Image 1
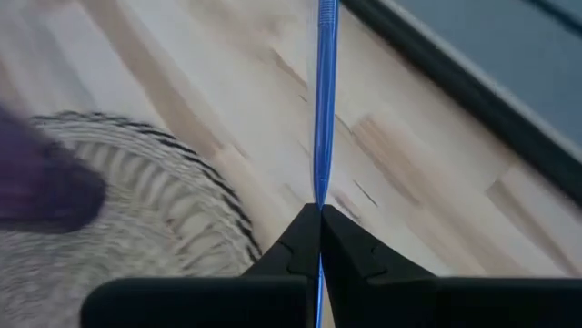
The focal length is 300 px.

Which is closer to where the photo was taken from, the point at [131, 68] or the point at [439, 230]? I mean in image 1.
The point at [439, 230].

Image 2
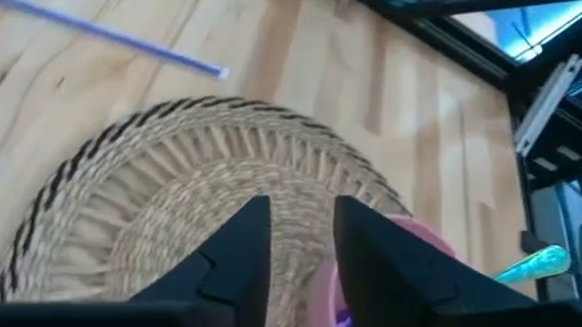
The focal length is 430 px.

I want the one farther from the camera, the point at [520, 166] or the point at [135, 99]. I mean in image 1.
The point at [135, 99].

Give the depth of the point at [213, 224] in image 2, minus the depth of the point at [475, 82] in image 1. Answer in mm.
90 millimeters.

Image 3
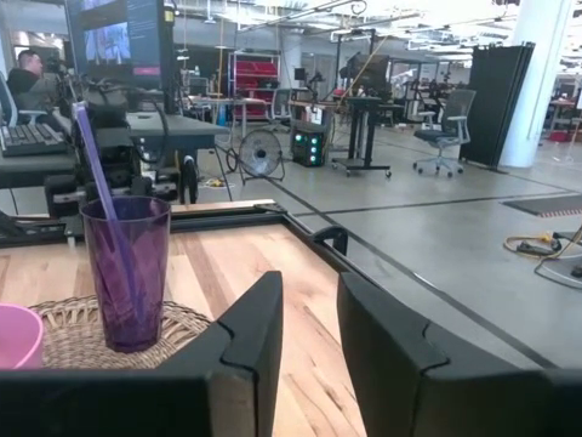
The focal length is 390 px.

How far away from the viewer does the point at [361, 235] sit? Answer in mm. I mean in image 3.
3177 millimeters.

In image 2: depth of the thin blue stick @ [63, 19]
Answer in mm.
363 millimeters.

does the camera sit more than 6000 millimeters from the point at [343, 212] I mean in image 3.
Nope.

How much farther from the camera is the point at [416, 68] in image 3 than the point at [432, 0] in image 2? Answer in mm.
5246 millimeters.

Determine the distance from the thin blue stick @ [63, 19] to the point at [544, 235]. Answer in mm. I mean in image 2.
617 millimeters.

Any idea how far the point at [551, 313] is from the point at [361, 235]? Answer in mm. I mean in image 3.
1346 millimeters.

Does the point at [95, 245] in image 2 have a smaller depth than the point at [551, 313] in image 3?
Yep.

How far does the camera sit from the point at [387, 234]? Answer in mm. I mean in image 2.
85 millimeters.

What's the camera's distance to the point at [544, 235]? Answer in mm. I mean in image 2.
587 millimeters.

